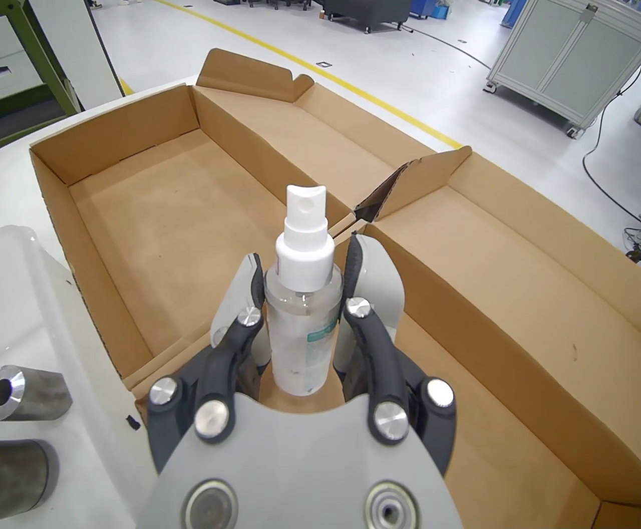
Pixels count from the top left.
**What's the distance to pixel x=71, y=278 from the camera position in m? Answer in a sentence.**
I'd estimate 0.173 meters.

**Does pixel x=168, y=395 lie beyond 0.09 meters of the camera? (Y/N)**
N.

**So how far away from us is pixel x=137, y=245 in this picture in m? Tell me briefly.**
Maybe 0.261 meters.

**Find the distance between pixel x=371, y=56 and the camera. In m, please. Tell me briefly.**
About 2.109 meters from the camera.

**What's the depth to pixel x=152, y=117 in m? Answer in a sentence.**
It's about 0.320 meters away.

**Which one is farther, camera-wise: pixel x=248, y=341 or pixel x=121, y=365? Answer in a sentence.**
Pixel x=121, y=365 is the more distant one.

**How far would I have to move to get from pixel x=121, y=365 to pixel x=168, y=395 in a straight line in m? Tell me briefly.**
Just about 0.122 meters.

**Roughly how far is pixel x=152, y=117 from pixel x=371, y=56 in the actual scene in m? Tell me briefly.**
2.552 meters

